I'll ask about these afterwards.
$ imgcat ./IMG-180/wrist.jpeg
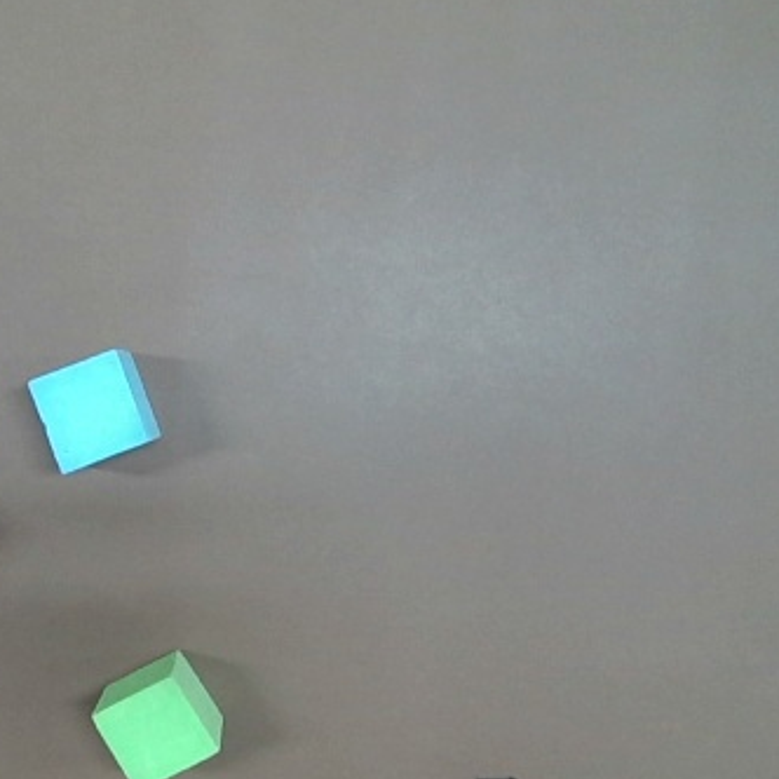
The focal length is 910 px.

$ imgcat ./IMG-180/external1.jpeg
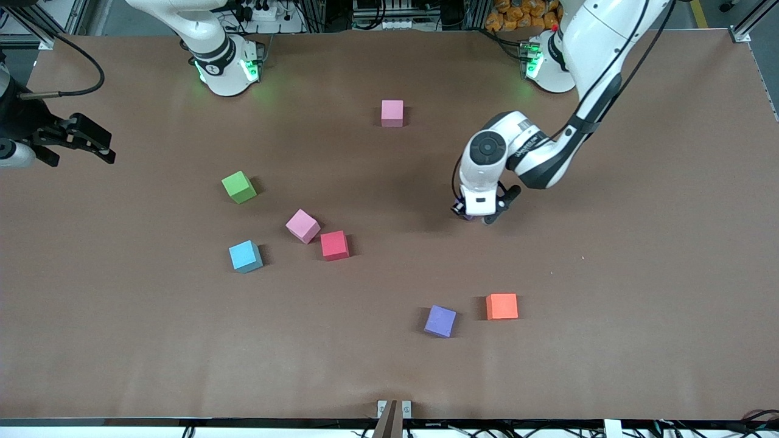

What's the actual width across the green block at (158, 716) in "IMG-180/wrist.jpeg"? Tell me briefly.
2.9 inches, roughly.
